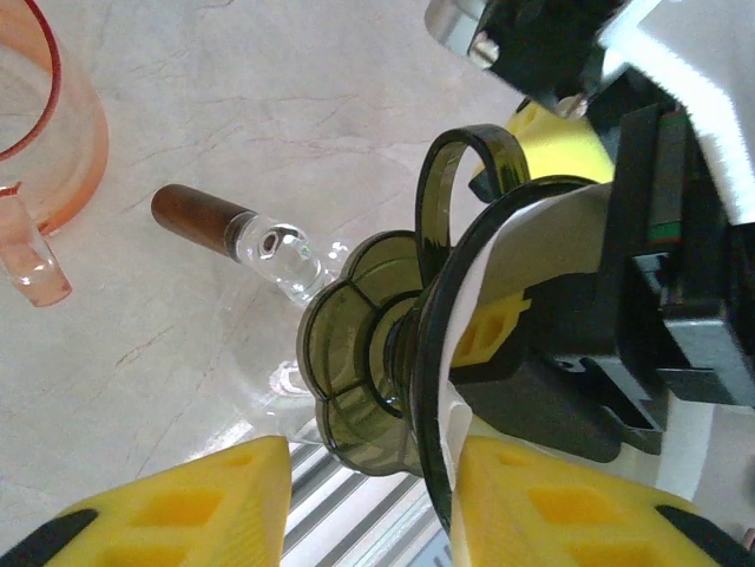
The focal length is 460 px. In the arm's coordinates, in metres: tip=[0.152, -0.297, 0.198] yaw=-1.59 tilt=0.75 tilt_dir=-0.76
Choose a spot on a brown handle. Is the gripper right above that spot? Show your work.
Brown handle: pixel (201, 219)
Spot straight below the gripper: (192, 375)
Error right in the image ~ -0.011 m
Error up in the image ~ 0.069 m
Image right, in the arm's axes = (cos(yaw), sin(yaw)) = (cos(-1.59), sin(-1.59)) = (-0.019, -1.000)
Image up, in the arm's axes = (-sin(yaw), cos(yaw)) = (1.000, -0.019)
Move = error right * image right + error up * image up = -0.011 * (-0.019, -1.000) + 0.069 * (1.000, -0.019) = (0.069, 0.010) m
Goal = tip + move = (0.152, -0.297) + (0.069, 0.010) = (0.221, -0.287) m
Length of the move = sqrt(0.069**2 + 0.010**2) = 0.070 m
Lined up (within 0.02 m)? 0.070 >= 0.02, so no
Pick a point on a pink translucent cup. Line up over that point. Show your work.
Pink translucent cup: pixel (47, 142)
Spot straight below the gripper: (192, 375)
Error right in the image ~ -0.067 m
Error up in the image ~ 0.113 m
Image right, in the arm's axes = (cos(yaw), sin(yaw)) = (cos(-1.59), sin(-1.59)) = (-0.019, -1.000)
Image up, in the arm's axes = (-sin(yaw), cos(yaw)) = (1.000, -0.019)
Move = error right * image right + error up * image up = -0.067 * (-0.019, -1.000) + 0.113 * (1.000, -0.019) = (0.114, 0.065) m
Goal = tip + move = (0.152, -0.297) + (0.114, 0.065) = (0.266, -0.232) m
Length of the move = sqrt(0.114**2 + 0.065**2) = 0.131 m
Lined up to begin with (within 0.02 m)? 0.131 >= 0.02, so no
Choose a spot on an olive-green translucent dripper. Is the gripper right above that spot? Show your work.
Olive-green translucent dripper: pixel (354, 366)
Spot straight below the gripper: (192, 375)
Error right in the image ~ 0.035 m
Error up in the image ~ 0.012 m
Image right, in the arm's axes = (cos(yaw), sin(yaw)) = (cos(-1.59), sin(-1.59)) = (-0.019, -1.000)
Image up, in the arm's axes = (-sin(yaw), cos(yaw)) = (1.000, -0.019)
Move = error right * image right + error up * image up = 0.035 * (-0.019, -1.000) + 0.012 * (1.000, -0.019) = (0.011, -0.035) m
Goal = tip + move = (0.152, -0.297) + (0.011, -0.035) = (0.163, -0.332) m
Length of the move = sqrt(0.011**2 + (-0.035)**2) = 0.037 m
Lined up (within 0.02 m)? 0.037 >= 0.02, so no
